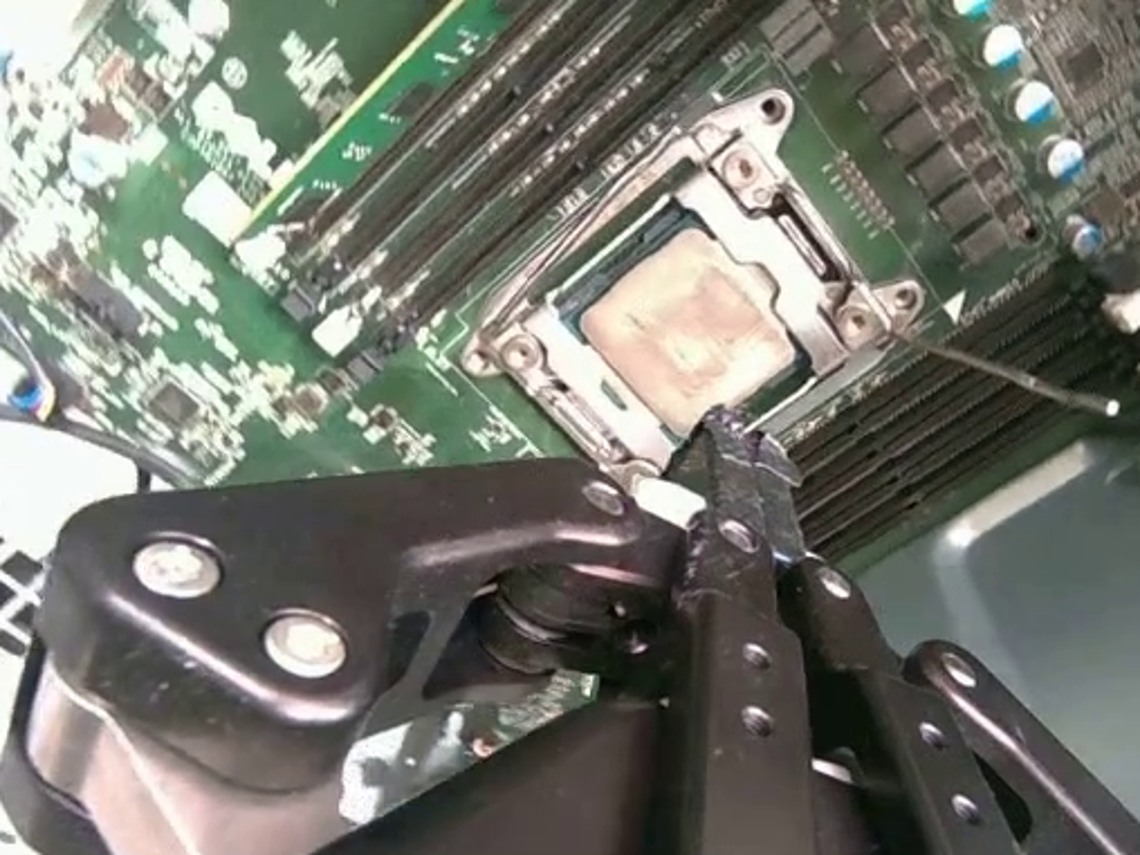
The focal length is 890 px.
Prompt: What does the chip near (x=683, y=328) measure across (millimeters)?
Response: About 42 mm.

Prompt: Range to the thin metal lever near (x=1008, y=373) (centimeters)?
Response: Roughly 22.5 cm from the viewpoint.

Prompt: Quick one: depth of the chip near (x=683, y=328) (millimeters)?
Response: Depth: 218 mm.

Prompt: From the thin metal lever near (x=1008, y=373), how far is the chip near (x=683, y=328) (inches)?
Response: Roughly 3.3 in in a straight line.

